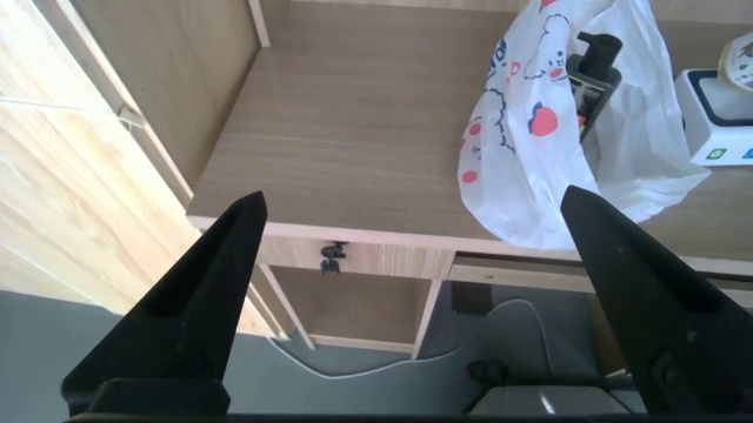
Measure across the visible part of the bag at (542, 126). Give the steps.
Actual size: about 26.1 cm
Endpoints: (458, 156), (673, 81)
Apparent size = sqrt((673 - 458)^2 + (156 - 81)^2) = 228 px
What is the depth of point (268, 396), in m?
1.014
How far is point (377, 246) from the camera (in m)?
0.494
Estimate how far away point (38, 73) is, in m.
0.355
